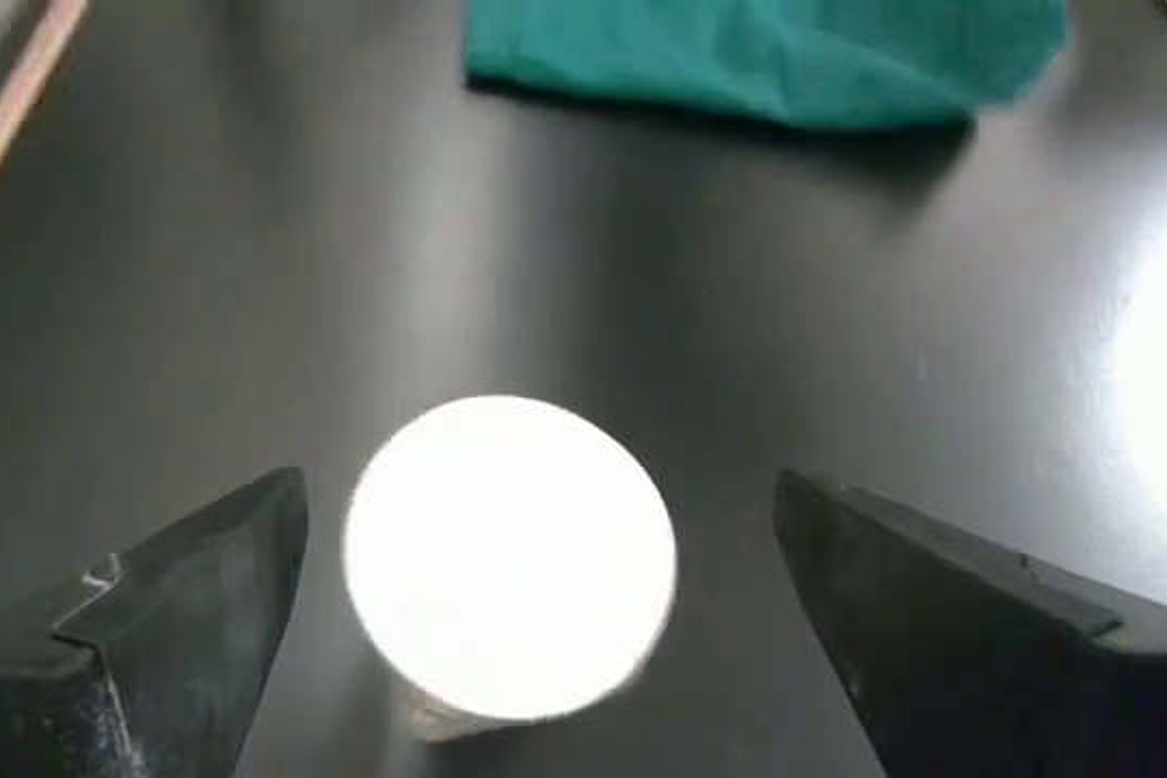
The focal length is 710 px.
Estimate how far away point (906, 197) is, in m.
0.286
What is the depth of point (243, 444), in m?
0.214
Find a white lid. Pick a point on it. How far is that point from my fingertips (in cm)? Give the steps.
Where the fingertips would meet: at (560, 506), depth ~ 10.9 cm
White lid: at (511, 550), depth ~ 9.7 cm
Ahead = object depth - fingertip depth = 9.7 - 10.9 = -1.2 cm
Right of the fingertips ~ -0.8 cm
Down from the fingertips ~ 0.4 cm
Straight-line distance = sqrt(ahead**2 + right**2 + down**2) = sqrt((-1.2)**2 + (-0.8)**2 + 0.4**2) = 1.5 cm
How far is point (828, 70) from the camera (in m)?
0.288
